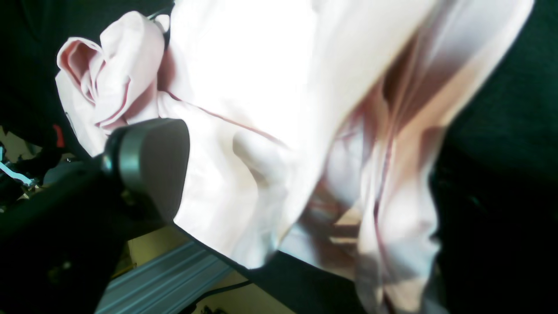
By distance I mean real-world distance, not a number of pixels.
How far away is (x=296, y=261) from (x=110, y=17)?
0.296m

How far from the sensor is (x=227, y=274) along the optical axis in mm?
391

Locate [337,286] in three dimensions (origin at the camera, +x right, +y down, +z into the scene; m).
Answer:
(0.034, 0.077, 0.142)

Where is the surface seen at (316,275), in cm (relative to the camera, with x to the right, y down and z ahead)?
(2.3, 7.5, 15.1)

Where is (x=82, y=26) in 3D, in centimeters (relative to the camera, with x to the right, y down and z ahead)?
(-25.4, -16.8, 30.3)

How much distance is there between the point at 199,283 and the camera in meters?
0.347

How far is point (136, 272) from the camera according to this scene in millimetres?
325

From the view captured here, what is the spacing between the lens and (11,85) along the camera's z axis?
21.03 inches

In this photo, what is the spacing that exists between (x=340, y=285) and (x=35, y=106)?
78.9 cm

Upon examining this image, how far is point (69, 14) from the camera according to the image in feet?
1.077

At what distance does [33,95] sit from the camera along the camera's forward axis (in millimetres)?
559

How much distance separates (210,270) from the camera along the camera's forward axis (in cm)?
36.1

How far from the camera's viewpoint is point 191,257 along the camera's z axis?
1.161 feet

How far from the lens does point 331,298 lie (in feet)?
0.511
